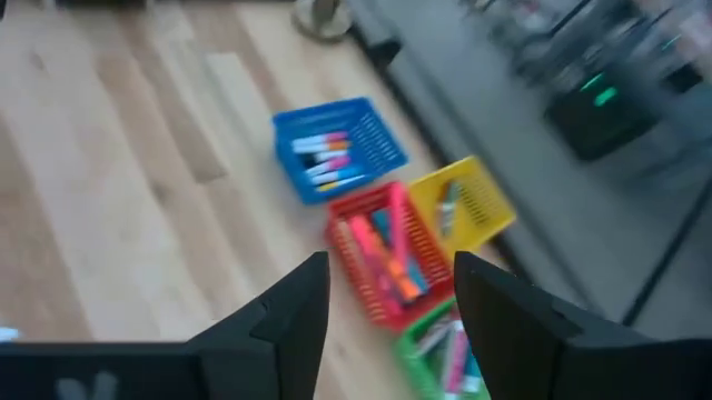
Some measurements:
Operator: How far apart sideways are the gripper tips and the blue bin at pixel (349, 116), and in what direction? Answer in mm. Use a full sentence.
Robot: The off-center distance of the blue bin at pixel (349, 116) from the gripper centerline is 22 mm to the left.
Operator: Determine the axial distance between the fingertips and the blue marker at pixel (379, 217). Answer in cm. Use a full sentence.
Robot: In the gripper's forward direction, the gap from the tips to the blue marker at pixel (379, 217) measures 33.1 cm.
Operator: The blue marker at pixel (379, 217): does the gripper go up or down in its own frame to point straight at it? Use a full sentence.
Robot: In the gripper's own frame, pointing straight at the blue marker at pixel (379, 217) requires the gripper to move down.
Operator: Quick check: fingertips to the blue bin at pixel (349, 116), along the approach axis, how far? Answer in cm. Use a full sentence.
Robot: The gripper's remaining advance to be level with the blue bin at pixel (349, 116) is 42.6 cm.
